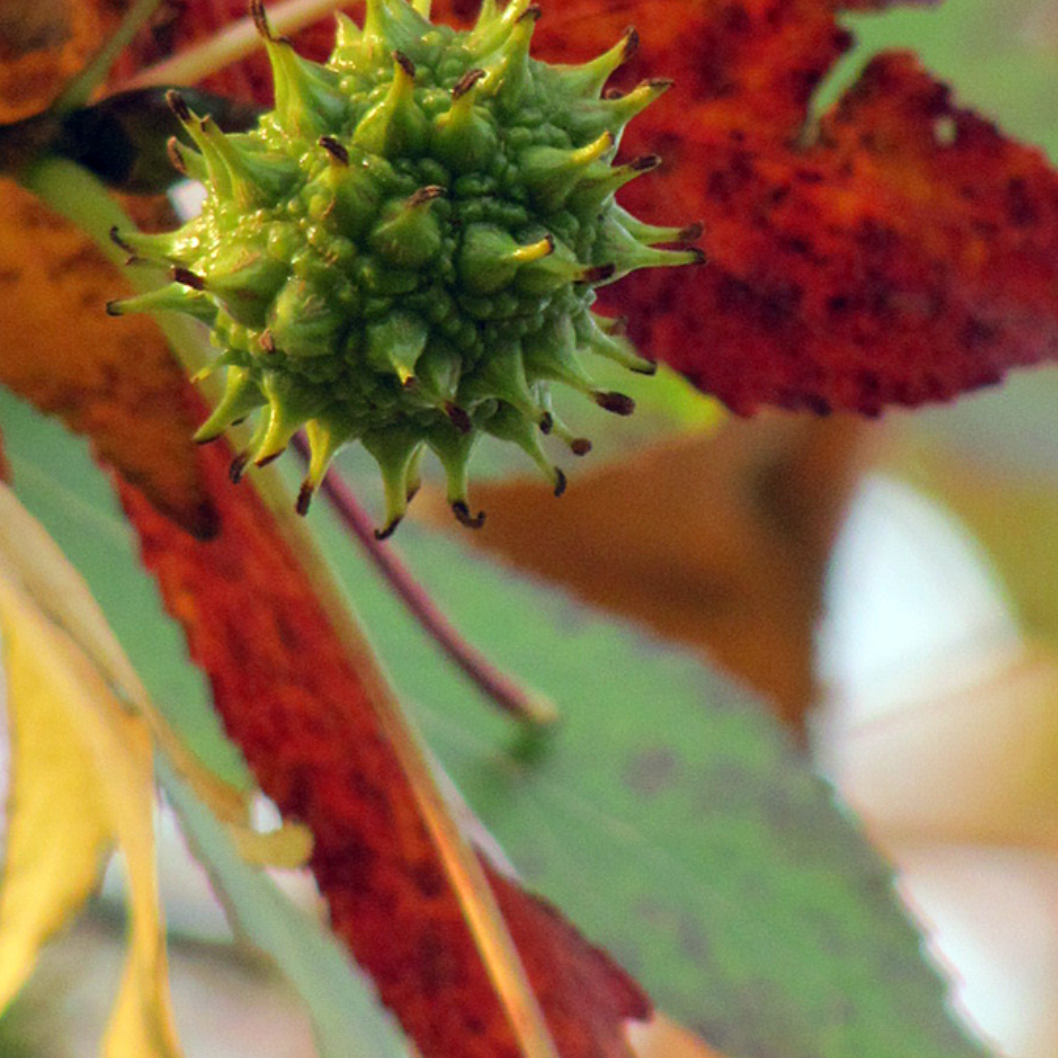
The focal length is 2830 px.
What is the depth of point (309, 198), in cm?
15.6
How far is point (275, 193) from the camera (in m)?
0.157
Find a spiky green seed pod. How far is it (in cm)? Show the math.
Location: (413, 240)
Opposite edges: (206, 438), (629, 33)
Apparent size = √((629 − 206)² + (438 − 33)²) = 586 px
Real size ≈ 3.2 cm
Distance = focal length × real size / apparent size = 2830 × 3.2 / 586 = 15.5 cm
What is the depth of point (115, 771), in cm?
15.5
